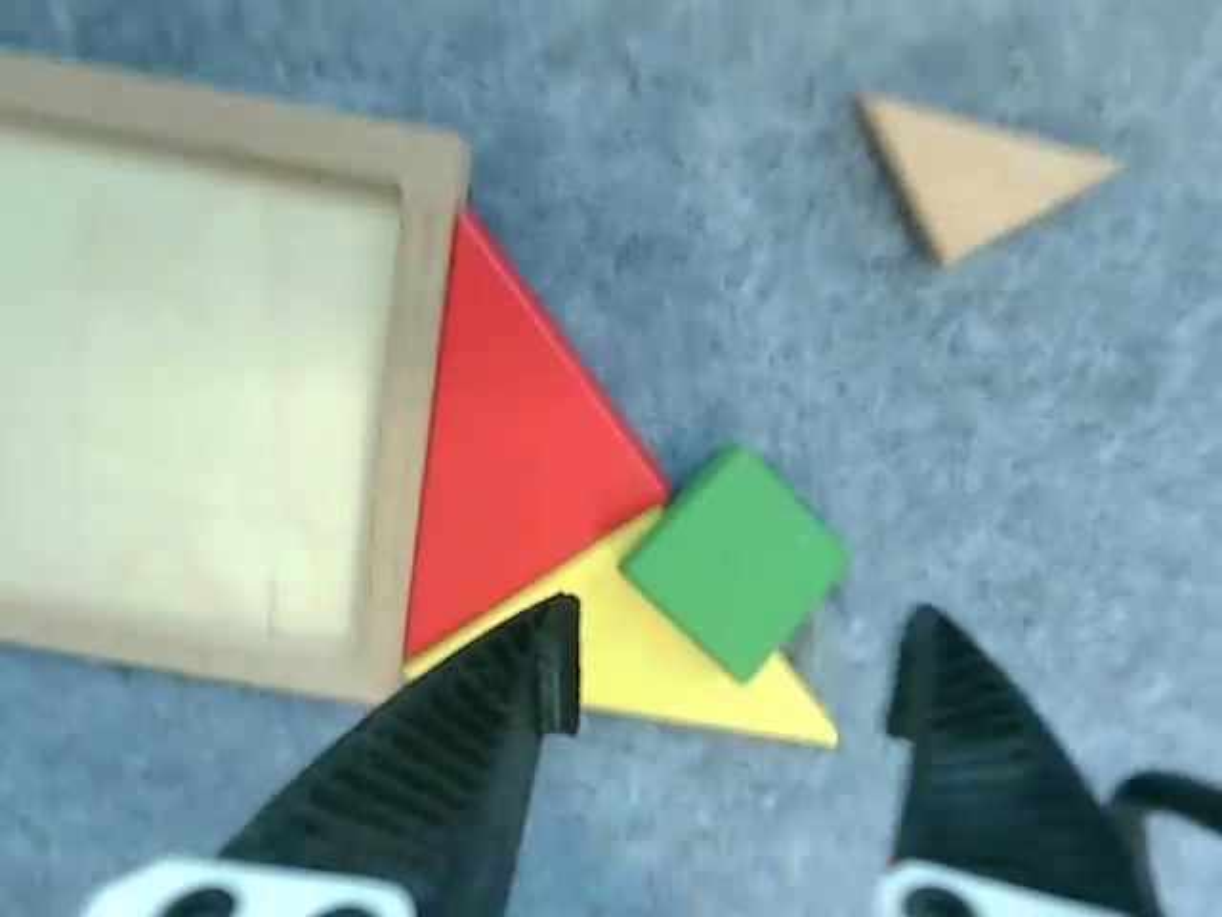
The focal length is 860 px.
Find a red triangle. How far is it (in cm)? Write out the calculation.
Position in the image: (518, 469)
Edge pixels: (429, 432), (651, 458)
Size in the image = √((651 − 429)² + (458 − 432)²) = 224 px
Actual size ≈ 4.4 cm
Depth = focal length × actual size / size in the image = 860 × 4.4 / 224 = 16.9 cm
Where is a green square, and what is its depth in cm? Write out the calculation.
Position in the image: (736, 558)
Edge pixels: (676, 500), (799, 623)
Size in the image = √((799 − 676)² + (623 − 500)²) = 174 px
Actual size ≈ 3.4 cm
Depth = focal length × actual size / size in the image = 860 × 3.4 / 174 = 16.8 cm
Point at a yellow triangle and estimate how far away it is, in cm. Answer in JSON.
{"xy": [659, 669], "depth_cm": 18.1}
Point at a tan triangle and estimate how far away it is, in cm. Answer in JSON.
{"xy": [974, 172], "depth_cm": 14.9}
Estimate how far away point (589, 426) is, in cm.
16.6
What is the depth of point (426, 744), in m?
0.09
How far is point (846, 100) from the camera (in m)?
0.15
